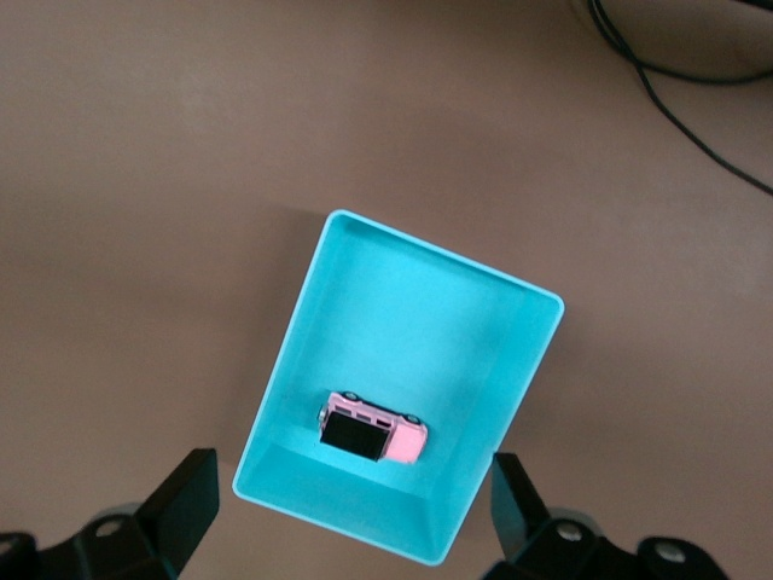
turquoise bin visible	yes
pink jeep toy position in the image	(372, 434)
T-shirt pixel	T-shirt not found
